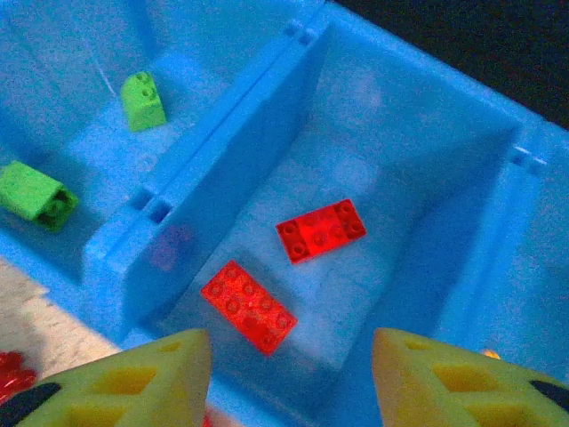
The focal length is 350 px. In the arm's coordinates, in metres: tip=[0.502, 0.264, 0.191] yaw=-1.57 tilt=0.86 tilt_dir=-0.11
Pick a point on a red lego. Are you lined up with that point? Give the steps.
Red lego: pixel (234, 293)
Spot straight below the gripper: (259, 356)
Error right in the picture ≈ -0.019 m
Error up in the picture ≈ 0.040 m
Picture right, in the arm's axes = (cos(yaw), sin(yaw)) = (cos(-1.57), sin(-1.57)) = (0.001, -1.000)
Picture up, in the arm's axes = (-sin(yaw), cos(yaw)) = (1.000, 0.001)
Move = error right · picture right + error up · picture up = -0.019 · (0.001, -1.000) + 0.040 · (1.000, 0.001) = (0.040, 0.019) m
Target = tip + move = (0.502, 0.264) + (0.040, 0.019) = (0.542, 0.283) m
Distance to move = √(0.040² + 0.019²) = 0.044 m
Lined up (within 0.02 m)? 0.044 ≥ 0.02, so no
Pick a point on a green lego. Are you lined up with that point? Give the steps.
Green lego: pixel (143, 107)
Spot straight below the gripper: (259, 356)
Error right in the picture ≈ -0.098 m
Error up in the picture ≈ 0.181 m
Picture right, in the arm's axes = (cos(yaw), sin(yaw)) = (cos(-1.57), sin(-1.57)) = (0.001, -1.000)
Picture up, in the arm's axes = (-sin(yaw), cos(yaw)) = (1.000, 0.001)
Move = error right · picture right + error up · picture up = -0.098 · (0.001, -1.000) + 0.181 · (1.000, 0.001) = (0.181, 0.098) m
Target = tip + move = (0.502, 0.264) + (0.181, 0.098) = (0.683, 0.362) m
Distance to move = √(0.181² + 0.098²) = 0.206 m
Lined up (within 0.02 m)? 0.206 ≥ 0.02, so no
